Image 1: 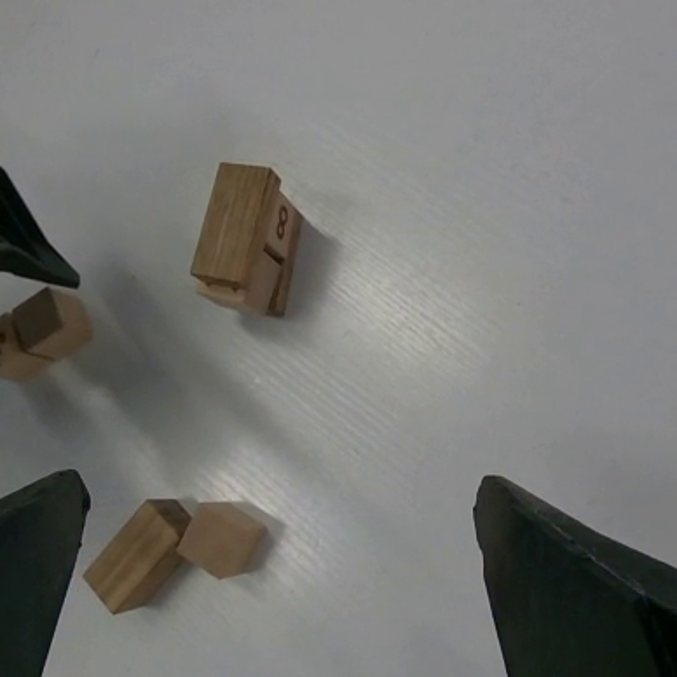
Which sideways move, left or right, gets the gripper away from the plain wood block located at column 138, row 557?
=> right
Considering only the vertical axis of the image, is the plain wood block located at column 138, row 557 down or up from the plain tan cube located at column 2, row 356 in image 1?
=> down
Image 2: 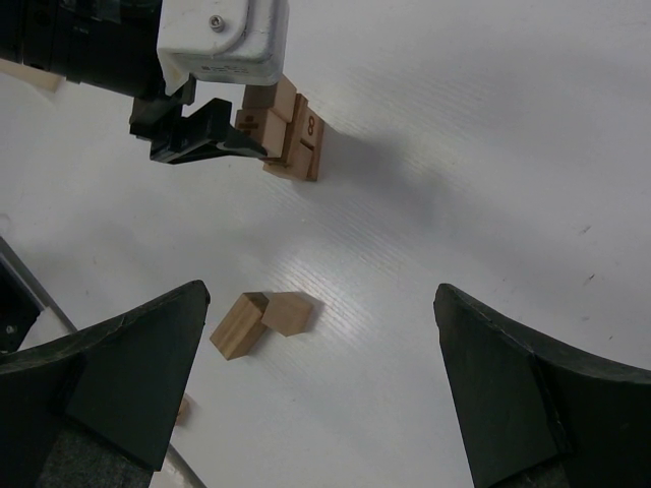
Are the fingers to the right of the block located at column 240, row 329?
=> Yes
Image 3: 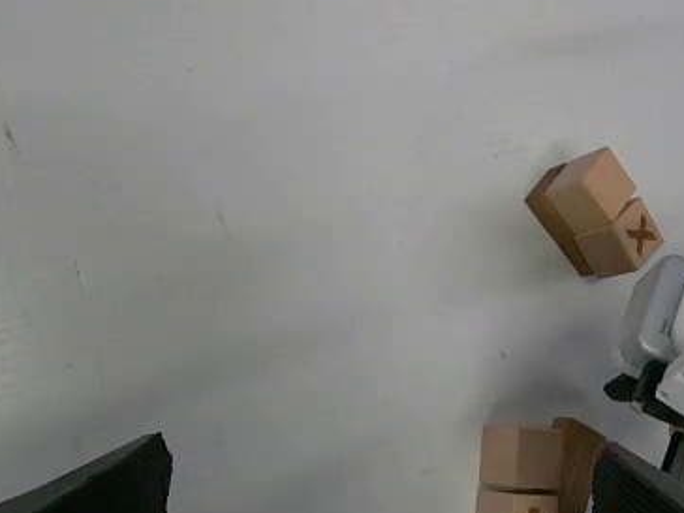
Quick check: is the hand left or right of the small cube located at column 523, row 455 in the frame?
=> left
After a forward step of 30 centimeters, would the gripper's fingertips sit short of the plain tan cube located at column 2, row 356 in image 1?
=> No
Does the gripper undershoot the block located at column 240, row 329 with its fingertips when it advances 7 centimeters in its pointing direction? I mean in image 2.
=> Yes
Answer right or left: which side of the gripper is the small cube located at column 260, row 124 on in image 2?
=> left
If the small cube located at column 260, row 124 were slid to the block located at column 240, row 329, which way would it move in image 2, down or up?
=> down
